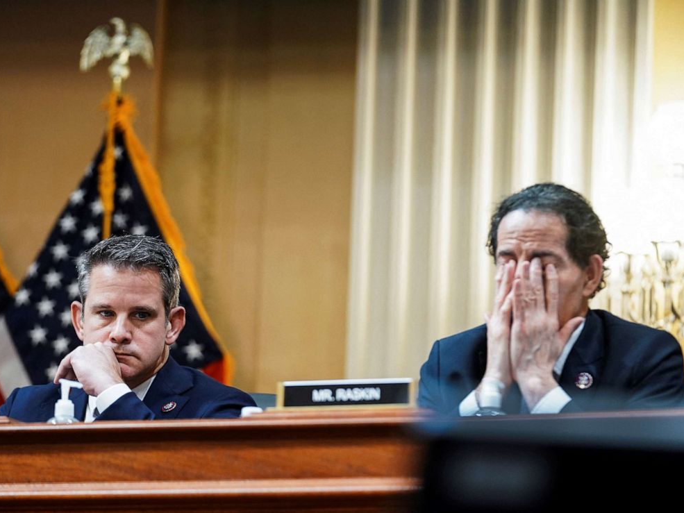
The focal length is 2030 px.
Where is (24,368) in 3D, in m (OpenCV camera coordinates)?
(-1.70, 0.60, 10.88)

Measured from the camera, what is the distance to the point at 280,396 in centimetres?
372

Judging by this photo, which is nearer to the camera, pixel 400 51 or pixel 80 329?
pixel 80 329

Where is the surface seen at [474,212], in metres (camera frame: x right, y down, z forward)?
(0.74, -0.25, 11.30)

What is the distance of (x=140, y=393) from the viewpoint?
527cm

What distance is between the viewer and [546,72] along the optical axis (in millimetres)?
11423

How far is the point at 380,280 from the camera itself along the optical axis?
37.7ft

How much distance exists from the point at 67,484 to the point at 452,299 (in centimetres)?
772

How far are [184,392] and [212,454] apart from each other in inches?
61.6

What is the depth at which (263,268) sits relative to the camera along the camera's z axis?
11988 millimetres

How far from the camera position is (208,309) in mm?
11882

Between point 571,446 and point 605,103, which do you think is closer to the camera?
point 571,446

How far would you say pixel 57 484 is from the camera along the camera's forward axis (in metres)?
3.67

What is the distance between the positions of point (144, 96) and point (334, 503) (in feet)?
28.5

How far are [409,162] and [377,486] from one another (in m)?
8.12

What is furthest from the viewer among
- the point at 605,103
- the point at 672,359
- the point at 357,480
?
the point at 605,103

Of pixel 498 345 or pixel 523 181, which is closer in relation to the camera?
pixel 498 345

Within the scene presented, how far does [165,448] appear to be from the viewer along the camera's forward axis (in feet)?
11.9

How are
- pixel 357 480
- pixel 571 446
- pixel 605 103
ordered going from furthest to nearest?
pixel 605 103 > pixel 357 480 > pixel 571 446

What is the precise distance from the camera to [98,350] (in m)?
5.00

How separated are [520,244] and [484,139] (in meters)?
5.80

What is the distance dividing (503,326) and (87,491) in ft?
7.21

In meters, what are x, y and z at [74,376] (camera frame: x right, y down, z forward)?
(-0.69, 0.31, 5.27)
